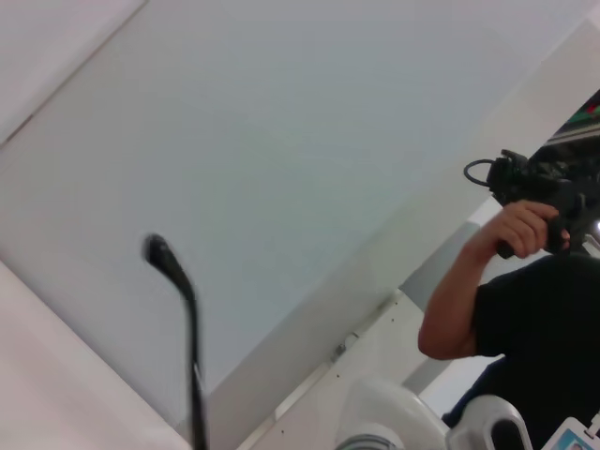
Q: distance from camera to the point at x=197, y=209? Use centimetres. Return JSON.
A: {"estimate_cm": 66.0}
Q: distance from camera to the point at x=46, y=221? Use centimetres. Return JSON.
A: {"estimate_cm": 65.8}
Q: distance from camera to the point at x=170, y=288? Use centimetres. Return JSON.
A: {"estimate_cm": 66.3}
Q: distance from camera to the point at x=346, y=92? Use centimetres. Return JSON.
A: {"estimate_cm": 65.7}
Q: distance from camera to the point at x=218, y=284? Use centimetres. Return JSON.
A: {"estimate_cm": 66.2}
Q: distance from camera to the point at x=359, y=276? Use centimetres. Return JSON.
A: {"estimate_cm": 143.5}
